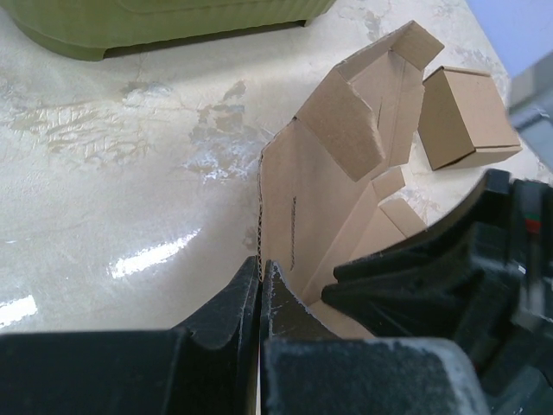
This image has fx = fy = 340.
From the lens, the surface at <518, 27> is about 60.7 centimeters away.
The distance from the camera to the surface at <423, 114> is 43.0 centimeters.
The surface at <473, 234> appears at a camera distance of 13.4 centimeters.
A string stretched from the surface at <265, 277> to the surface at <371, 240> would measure 22.5 centimeters.
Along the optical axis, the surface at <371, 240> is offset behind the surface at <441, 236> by 14.7 centimeters.
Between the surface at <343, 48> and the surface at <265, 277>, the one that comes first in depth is the surface at <265, 277>.
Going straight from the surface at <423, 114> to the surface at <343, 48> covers 13.3 centimeters.
